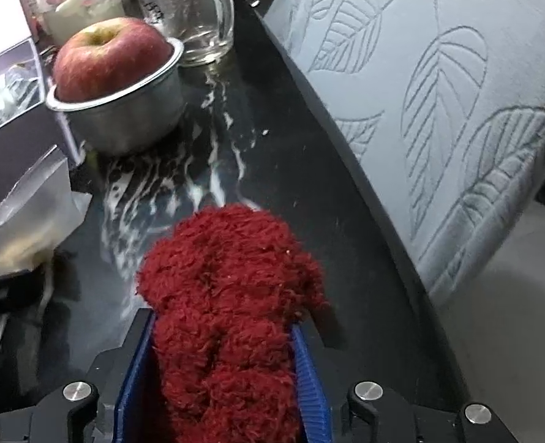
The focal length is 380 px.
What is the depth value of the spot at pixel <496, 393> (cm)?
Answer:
The camera is 76.2 centimetres from the spot at pixel <496, 393>.
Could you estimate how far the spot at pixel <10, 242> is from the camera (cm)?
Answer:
The camera is 14.0 centimetres from the spot at pixel <10, 242>.
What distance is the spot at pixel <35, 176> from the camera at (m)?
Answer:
The spot at pixel <35, 176> sits about 0.147 metres away.
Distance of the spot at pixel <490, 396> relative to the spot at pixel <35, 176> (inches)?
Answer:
That's roughly 39.9 inches.
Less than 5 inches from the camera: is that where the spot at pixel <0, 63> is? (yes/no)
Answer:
No.
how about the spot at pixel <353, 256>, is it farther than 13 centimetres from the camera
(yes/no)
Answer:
Yes.
